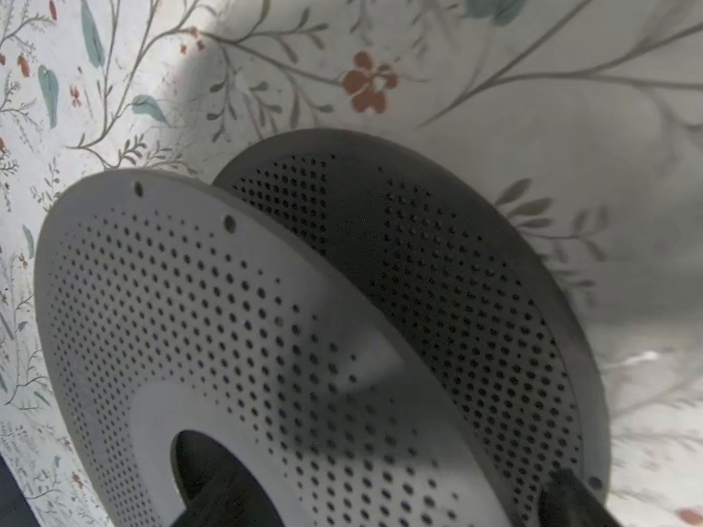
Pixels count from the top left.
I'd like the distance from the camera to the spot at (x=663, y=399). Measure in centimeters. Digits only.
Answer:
11.6
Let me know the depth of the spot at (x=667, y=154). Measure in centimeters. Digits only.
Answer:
9.6
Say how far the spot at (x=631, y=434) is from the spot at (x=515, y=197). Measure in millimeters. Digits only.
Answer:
74
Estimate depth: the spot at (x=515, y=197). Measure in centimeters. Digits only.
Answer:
12.2
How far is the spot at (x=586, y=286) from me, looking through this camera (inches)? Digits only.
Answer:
4.6
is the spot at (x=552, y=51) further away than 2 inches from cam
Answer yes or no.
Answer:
yes
